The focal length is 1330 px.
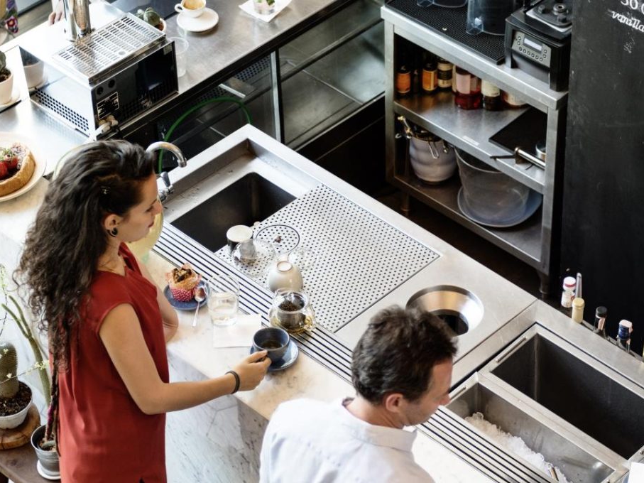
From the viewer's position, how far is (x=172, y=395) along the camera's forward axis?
9.84ft

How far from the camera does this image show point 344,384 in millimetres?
3202

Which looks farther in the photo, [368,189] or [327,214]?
[368,189]

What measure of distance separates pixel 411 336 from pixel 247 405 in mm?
798

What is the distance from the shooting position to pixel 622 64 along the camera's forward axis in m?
3.85

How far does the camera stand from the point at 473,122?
4.75 meters

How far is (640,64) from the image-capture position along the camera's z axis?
3.80 meters

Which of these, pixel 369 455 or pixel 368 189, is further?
pixel 368 189

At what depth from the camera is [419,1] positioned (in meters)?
4.64

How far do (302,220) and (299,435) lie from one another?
4.22 feet

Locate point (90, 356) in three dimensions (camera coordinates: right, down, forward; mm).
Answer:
(-505, 251, 2944)

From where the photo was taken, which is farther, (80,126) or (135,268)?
(80,126)

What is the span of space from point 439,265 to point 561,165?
99 centimetres

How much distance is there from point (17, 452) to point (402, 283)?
1219 mm

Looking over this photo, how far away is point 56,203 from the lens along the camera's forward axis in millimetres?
2824

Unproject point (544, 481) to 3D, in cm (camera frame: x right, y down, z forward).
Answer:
(50, 54, 296)

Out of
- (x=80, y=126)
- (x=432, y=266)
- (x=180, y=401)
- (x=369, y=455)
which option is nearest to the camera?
(x=369, y=455)

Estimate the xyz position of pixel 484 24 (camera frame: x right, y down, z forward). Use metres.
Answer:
(0.55, -0.73, 4.47)

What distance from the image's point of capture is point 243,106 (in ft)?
15.8

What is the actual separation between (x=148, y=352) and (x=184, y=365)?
371 mm

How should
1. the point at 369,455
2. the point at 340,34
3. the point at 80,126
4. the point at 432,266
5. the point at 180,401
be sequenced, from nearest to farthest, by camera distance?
1. the point at 369,455
2. the point at 180,401
3. the point at 432,266
4. the point at 80,126
5. the point at 340,34

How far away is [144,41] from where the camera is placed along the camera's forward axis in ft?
13.7
